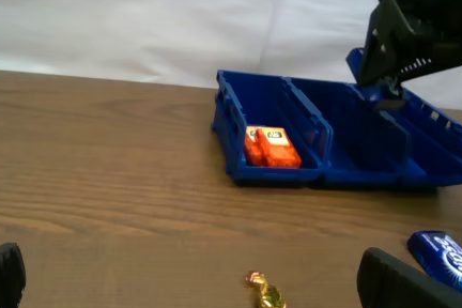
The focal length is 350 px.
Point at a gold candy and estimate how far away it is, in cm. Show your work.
Location: (271, 299)
Edges: (257, 307), (282, 296)
Size in the image = sqrt((282 - 257)^2 + (307 - 296)^2) = 27 px
Real size ≈ 2.2 cm
Distance from the camera = focal length * real size / size in the image = 350 * 2.2 / 27 = 28.5 cm
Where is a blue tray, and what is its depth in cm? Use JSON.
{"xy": [364, 145], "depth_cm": 44.4}
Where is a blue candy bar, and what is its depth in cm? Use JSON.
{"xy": [440, 255], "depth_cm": 31.1}
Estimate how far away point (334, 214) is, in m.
0.381
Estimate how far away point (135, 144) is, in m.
0.439
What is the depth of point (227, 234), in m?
0.332
